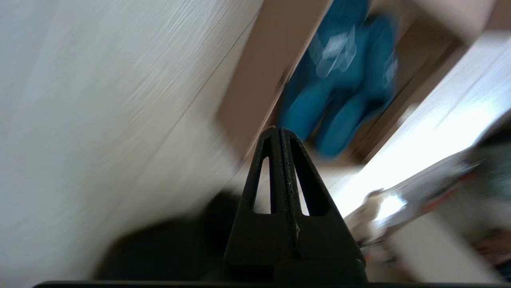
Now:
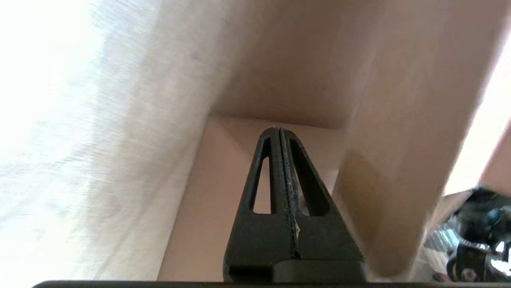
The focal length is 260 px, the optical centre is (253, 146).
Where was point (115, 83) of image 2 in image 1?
out of view
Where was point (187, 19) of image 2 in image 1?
out of view
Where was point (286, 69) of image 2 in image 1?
out of view
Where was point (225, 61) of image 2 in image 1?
out of view
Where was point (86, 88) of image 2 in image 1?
out of view
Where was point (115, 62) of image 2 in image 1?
out of view
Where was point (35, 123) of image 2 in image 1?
out of view
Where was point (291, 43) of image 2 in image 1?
out of view
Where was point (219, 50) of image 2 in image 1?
out of view
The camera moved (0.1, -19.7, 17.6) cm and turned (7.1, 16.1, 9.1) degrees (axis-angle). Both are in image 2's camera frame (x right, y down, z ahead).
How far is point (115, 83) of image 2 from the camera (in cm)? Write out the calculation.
Same point in image 1: out of view, so can't triangulate
Depth by eye ≈ 17.1 cm
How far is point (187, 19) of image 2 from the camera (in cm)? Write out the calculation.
Same point in image 1: out of view, so can't triangulate
Depth by eye ≈ 18.1 cm
